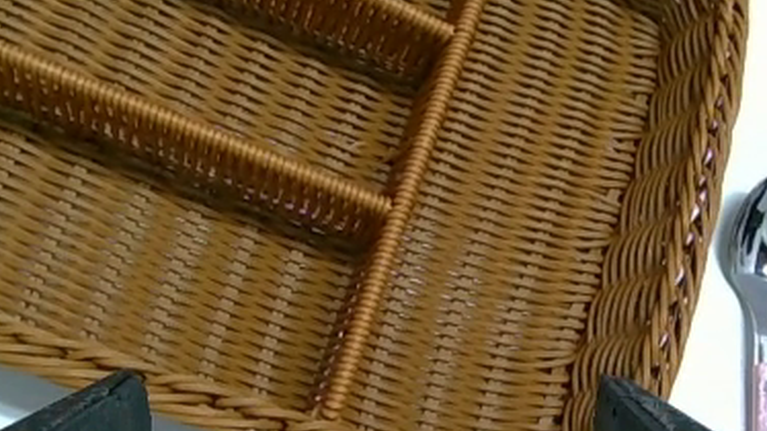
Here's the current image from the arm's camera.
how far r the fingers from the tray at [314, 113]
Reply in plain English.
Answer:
Straight-line range from the fingertips to the tray at [314, 113]: 248 mm.
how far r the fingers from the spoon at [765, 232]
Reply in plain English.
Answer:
Straight-line range from the fingertips to the spoon at [765, 232]: 319 mm.
